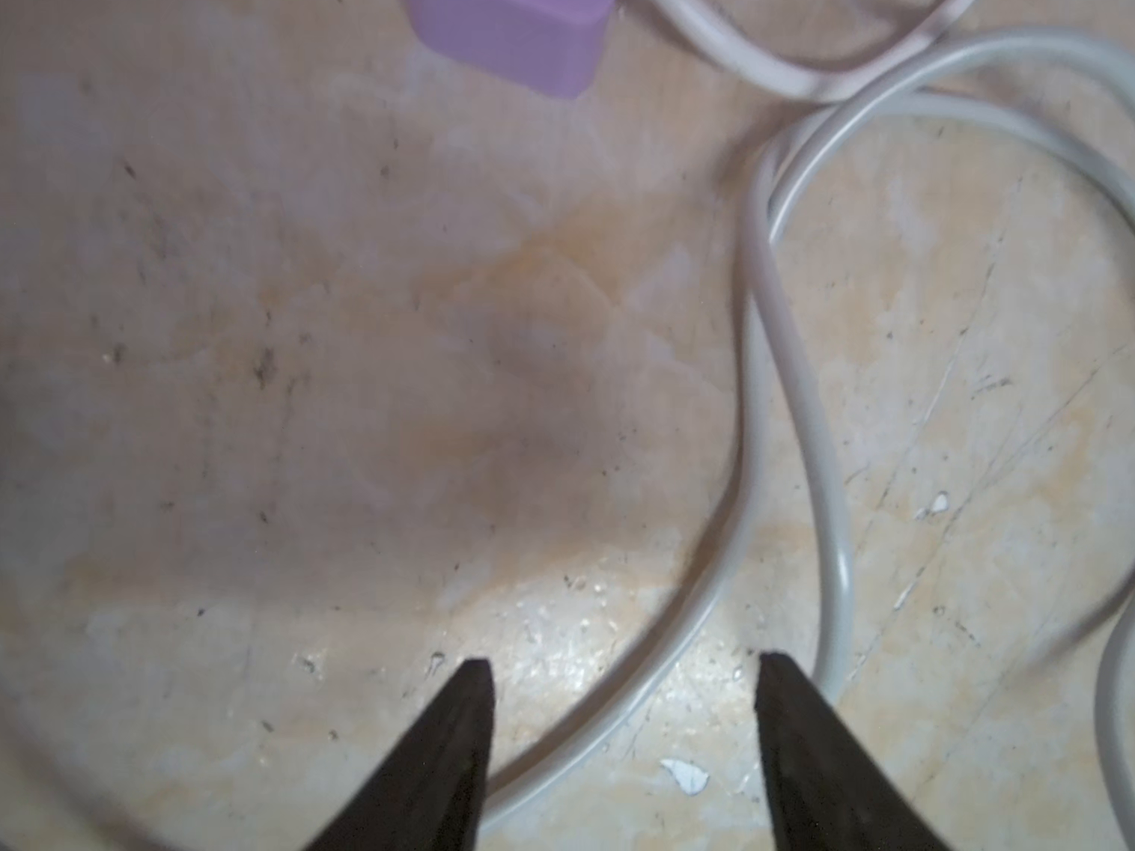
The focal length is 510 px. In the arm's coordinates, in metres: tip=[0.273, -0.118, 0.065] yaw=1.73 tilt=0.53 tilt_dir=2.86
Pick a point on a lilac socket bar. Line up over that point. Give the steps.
Lilac socket bar: pixel (513, 13)
Spot straight below the gripper: (578, 583)
Offset right in the image ≈ -0.019 m
Offset up in the image ≈ 0.132 m
Image right, in the arm's axes = (cos(yaw), sin(yaw)) = (cos(1.73), sin(1.73)) = (-0.159, 0.987)
Image up, in the arm's axes = (-sin(yaw), cos(yaw)) = (-0.987, -0.159)
Move = offset right × image right + offset up × image up = -0.019 × (-0.159, 0.987) + 0.132 × (-0.987, -0.159) = (-0.127, -0.040) m
Target = tip + move = (0.273, -0.118) + (-0.127, -0.040) = (0.146, -0.158) m
Length of the move = √((-0.127)² + (-0.040)²) = 0.133 m
Lined up before the move (within 0.02 m)? 0.133 ≥ 0.02, so no
